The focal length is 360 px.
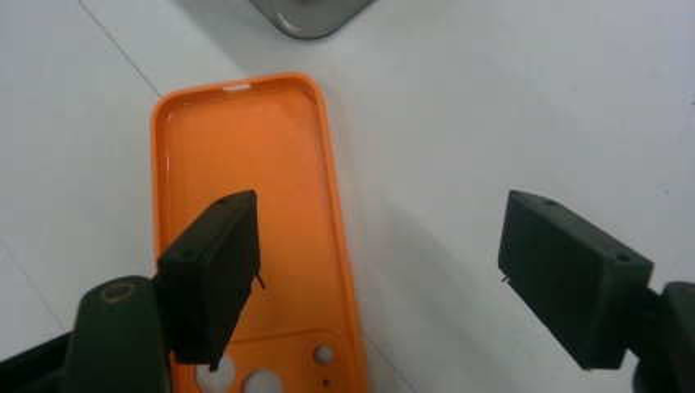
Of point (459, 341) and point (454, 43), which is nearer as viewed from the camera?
point (459, 341)

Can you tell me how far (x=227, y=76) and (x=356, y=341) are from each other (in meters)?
0.132

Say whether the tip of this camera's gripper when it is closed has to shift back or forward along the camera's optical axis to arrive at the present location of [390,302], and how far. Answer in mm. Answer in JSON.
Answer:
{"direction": "forward", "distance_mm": 34}

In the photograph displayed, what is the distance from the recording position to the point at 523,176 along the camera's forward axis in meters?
0.155

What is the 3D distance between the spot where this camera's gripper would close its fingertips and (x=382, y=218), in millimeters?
41

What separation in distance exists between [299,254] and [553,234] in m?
0.098

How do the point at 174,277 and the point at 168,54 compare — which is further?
the point at 168,54

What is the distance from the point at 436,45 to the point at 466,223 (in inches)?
3.33

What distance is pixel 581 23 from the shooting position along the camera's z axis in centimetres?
16.7

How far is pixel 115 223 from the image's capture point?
0.513 feet

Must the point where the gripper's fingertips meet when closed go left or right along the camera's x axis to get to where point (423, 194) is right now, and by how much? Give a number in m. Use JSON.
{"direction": "right", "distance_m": 0.025}

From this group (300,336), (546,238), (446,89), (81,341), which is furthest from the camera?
(446,89)

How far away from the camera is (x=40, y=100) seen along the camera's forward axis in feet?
0.553

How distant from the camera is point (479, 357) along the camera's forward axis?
14.1cm

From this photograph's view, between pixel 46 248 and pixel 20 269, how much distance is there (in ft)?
0.045

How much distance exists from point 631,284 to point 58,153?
213mm

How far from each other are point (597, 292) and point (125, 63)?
20.4 centimetres

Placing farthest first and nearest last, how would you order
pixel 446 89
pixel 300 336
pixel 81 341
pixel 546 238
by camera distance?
pixel 446 89, pixel 300 336, pixel 546 238, pixel 81 341

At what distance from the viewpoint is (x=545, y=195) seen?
0.153m

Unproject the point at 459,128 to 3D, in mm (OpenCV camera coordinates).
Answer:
(51, -30, 159)

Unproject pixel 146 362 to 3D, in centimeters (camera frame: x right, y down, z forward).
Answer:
(-2.8, 2.3, 4.9)

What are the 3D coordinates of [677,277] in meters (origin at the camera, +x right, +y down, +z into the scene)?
(0.136, 0.034, 0.146)

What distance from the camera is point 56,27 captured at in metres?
0.176

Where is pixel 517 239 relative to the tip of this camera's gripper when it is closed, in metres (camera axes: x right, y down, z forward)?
(0.035, 0.005, -0.021)

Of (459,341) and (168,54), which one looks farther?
(168,54)

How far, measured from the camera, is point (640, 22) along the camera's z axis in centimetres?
16.7

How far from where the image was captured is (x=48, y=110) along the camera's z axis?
0.168 m
